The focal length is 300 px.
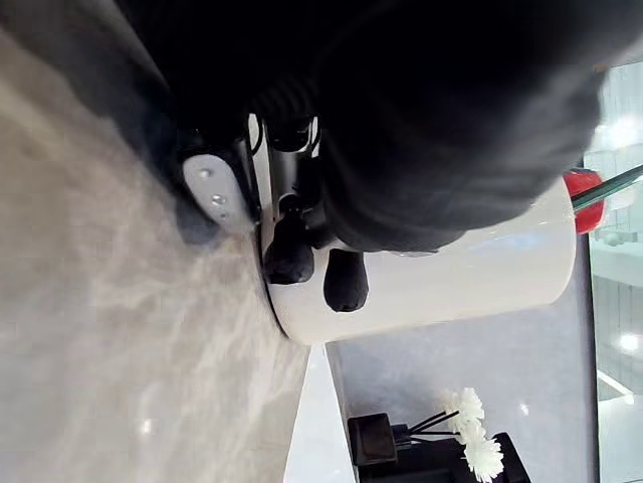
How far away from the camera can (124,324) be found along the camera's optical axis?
67mm

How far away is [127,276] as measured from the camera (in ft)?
0.223

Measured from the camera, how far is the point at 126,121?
2.69 inches

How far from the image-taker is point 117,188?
0.194ft

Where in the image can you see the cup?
[452,283]

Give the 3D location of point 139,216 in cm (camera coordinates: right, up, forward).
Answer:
(-4.1, 0.8, 6.7)

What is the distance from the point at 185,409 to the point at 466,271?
0.384 feet

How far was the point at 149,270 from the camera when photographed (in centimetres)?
7.5

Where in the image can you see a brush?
[584, 196]

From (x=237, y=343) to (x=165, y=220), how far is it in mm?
56

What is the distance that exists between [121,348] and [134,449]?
0.022 meters

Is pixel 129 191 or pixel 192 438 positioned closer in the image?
pixel 129 191

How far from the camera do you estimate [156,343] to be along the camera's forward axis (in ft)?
0.252

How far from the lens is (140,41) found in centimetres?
6.3

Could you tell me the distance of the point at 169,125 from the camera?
0.080 metres

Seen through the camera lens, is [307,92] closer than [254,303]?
Yes

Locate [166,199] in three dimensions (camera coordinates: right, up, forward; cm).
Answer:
(-4.1, 1.4, 7.8)

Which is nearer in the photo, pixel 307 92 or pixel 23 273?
pixel 23 273
